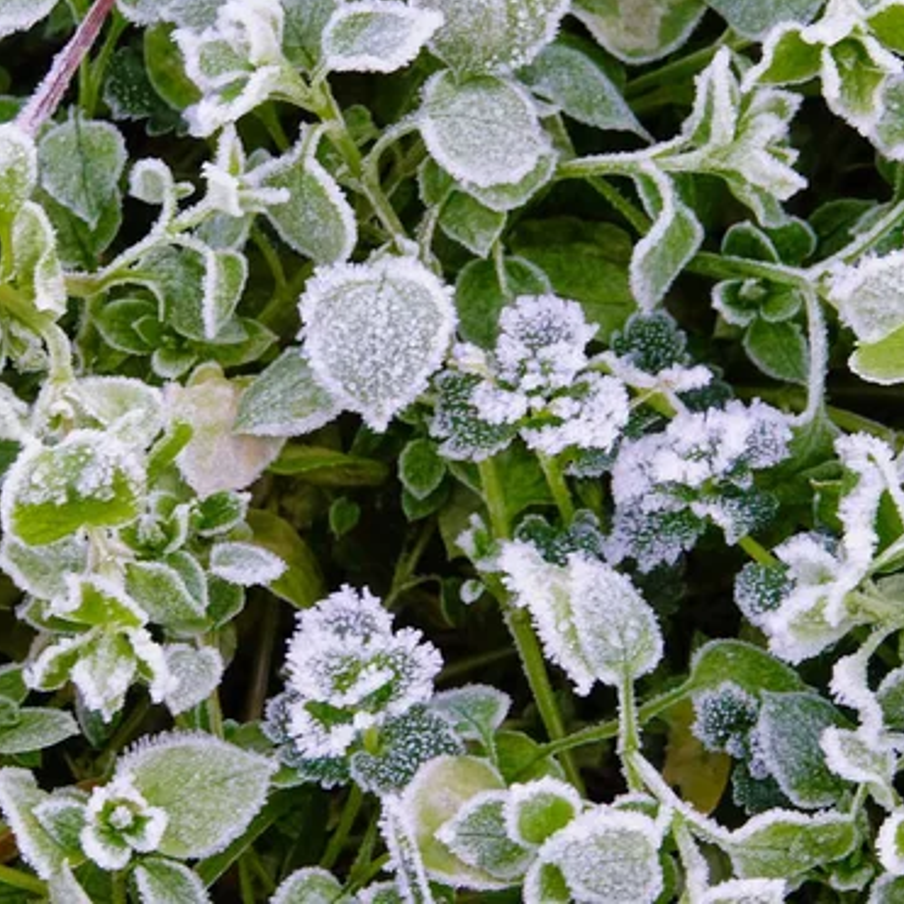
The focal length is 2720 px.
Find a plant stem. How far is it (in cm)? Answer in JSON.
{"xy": [525, 627], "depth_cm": 31.1}
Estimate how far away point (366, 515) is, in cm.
33.8
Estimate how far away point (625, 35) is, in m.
0.316
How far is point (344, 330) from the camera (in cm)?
28.1
